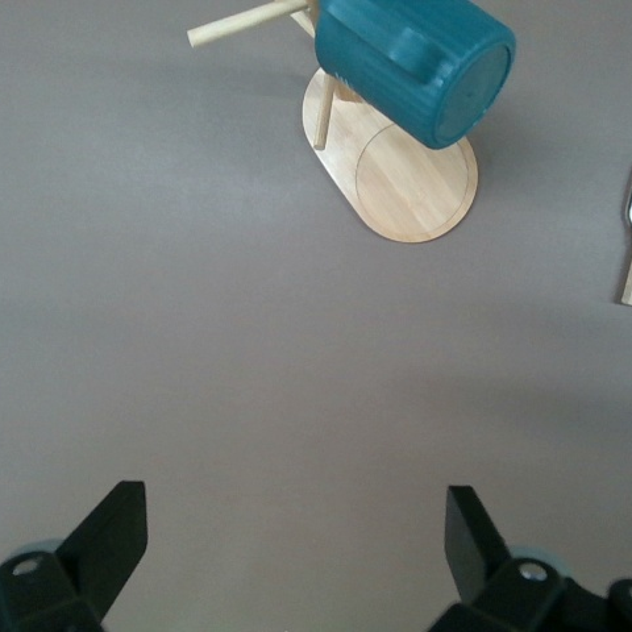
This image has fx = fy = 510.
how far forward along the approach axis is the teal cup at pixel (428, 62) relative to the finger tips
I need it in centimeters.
13 cm
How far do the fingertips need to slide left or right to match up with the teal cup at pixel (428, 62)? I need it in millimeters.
63 mm to the right
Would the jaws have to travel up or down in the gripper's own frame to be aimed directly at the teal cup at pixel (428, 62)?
up
